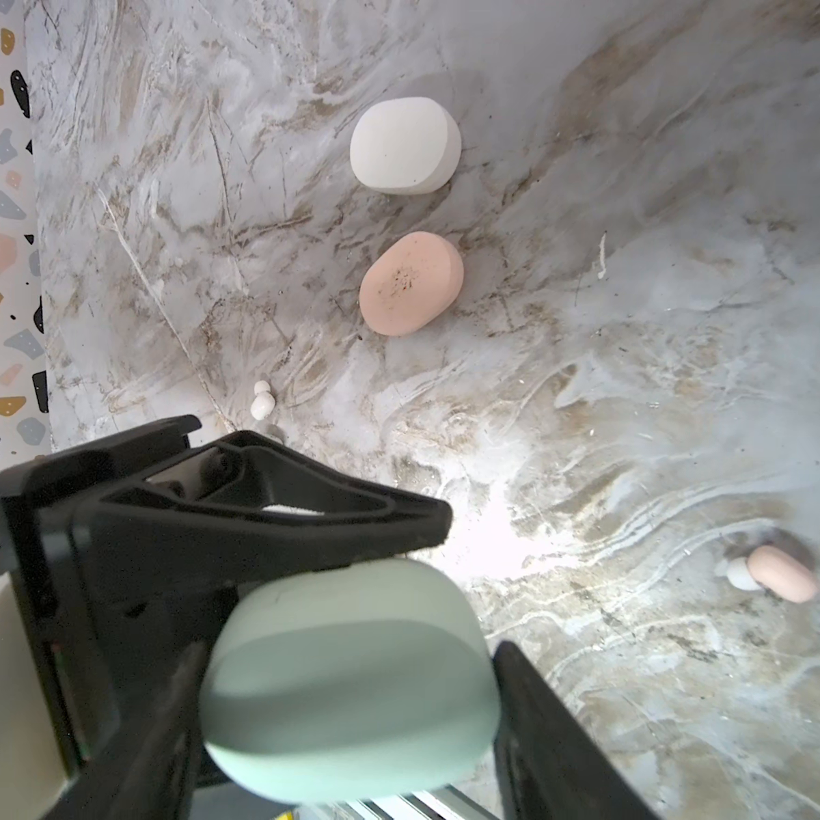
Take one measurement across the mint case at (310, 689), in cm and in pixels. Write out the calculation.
Physical span ≈ 5.4 cm
Opposite edges: (199, 706), (491, 662)
Span in pixels = √((491 - 199)² + (706 - 662)²) = 295 px
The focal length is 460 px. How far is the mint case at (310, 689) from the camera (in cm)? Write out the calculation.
Depth = focal length × physical span / span in pixels = 460 × 5.4 / 295 = 8.4 cm
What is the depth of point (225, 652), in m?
0.086
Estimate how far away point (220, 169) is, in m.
0.355
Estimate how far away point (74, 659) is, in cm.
10.7
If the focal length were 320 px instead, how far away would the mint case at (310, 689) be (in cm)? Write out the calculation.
Depth = focal length × physical span / span in pixels = 320 × 5.4 / 295 = 5.9 cm
